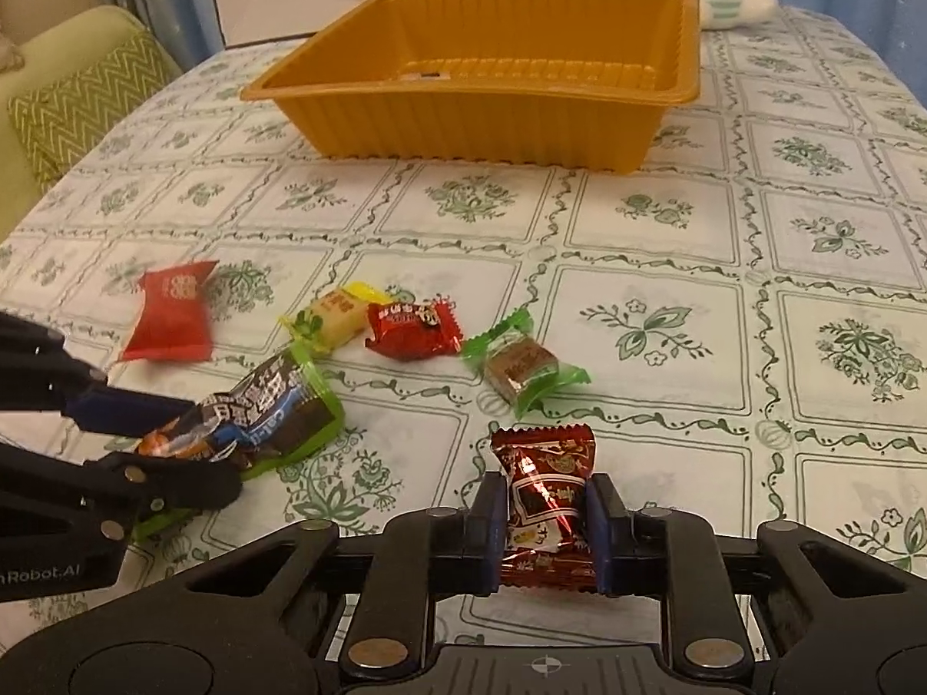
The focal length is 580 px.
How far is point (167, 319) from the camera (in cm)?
22.1
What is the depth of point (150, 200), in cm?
33.5
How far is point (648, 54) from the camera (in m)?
0.39
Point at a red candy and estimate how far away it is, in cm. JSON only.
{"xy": [173, 326], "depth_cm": 22.3}
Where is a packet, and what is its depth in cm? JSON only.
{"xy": [336, 316], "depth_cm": 22.5}
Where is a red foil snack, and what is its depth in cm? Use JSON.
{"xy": [403, 329], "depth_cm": 21.0}
